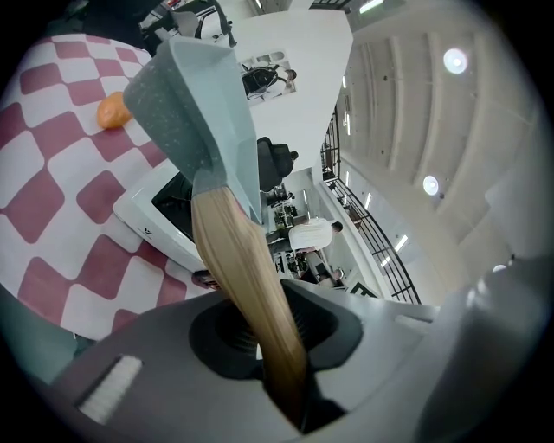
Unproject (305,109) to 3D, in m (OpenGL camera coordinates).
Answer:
(0.730, 2.578, -2.460)

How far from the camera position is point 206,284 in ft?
0.92

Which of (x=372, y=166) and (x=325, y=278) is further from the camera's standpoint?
(x=372, y=166)

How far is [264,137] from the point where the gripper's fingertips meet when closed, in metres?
1.23

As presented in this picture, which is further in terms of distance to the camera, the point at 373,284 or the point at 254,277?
the point at 373,284

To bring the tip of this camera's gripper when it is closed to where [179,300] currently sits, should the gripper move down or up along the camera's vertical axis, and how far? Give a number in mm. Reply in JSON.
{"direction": "down", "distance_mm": 112}

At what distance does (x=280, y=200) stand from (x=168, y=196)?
7.10 meters

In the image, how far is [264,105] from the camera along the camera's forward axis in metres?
2.28

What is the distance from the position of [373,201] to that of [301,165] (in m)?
4.97

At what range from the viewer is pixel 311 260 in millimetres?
312

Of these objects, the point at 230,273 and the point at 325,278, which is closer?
the point at 230,273

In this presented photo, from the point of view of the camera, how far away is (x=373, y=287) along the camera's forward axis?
8.776ft

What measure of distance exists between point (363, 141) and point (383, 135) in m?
1.39

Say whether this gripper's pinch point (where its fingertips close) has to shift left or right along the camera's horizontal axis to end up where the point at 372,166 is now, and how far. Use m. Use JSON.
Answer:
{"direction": "right", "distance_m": 5.119}

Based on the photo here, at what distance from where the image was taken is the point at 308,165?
3.71 metres

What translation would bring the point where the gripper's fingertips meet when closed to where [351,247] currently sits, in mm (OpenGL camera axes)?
(2350, -756, -3459)

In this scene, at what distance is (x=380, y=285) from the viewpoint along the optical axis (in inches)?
101.31

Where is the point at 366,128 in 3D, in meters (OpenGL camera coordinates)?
(4.725, 4.682, -5.015)

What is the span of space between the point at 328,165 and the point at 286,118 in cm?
378.4

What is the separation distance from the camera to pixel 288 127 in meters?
2.76

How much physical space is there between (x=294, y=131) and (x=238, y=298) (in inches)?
142.51

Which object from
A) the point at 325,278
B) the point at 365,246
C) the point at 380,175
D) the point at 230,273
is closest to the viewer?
the point at 230,273

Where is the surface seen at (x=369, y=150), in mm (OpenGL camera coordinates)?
(5078, 3695, -5579)

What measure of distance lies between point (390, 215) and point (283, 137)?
18.944 feet

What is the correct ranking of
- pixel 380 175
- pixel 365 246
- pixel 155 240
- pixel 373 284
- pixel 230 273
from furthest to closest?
pixel 380 175, pixel 365 246, pixel 373 284, pixel 155 240, pixel 230 273

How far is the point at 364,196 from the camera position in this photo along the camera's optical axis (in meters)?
6.56

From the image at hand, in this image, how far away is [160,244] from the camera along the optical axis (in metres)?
0.17
